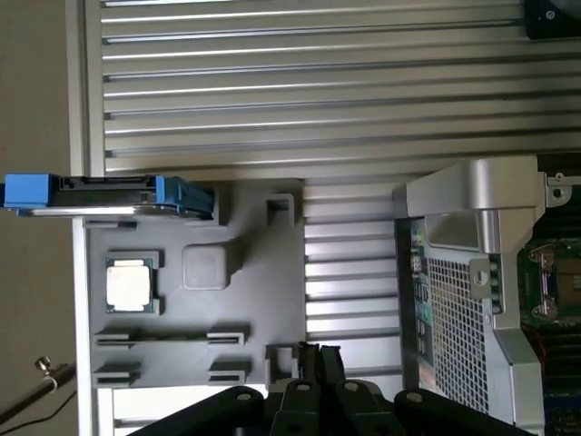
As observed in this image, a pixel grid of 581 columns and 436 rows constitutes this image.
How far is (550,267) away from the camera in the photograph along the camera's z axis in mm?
349

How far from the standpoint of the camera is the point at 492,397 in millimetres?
216

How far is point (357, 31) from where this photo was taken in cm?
37.7

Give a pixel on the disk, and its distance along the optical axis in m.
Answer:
(109,195), 0.215 m

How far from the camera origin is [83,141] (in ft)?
1.22

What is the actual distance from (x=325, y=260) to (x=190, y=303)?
144mm

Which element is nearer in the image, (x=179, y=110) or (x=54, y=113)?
(x=179, y=110)

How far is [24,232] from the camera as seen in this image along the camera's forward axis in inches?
47.26

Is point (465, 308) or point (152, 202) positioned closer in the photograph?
point (152, 202)

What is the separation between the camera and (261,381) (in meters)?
0.35

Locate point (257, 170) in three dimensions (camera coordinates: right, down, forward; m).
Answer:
(-0.034, -0.054, 0.371)

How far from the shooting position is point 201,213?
1.005 ft

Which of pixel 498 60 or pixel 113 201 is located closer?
pixel 113 201

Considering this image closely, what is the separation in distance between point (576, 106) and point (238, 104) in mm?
358

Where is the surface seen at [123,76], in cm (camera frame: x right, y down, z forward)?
(-17.6, -15.5, 37.6)

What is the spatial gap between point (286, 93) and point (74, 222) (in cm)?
25.8

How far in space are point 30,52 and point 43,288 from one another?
32.31 inches

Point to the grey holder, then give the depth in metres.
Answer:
(259, 272), 0.361 metres

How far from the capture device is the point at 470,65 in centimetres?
37.7
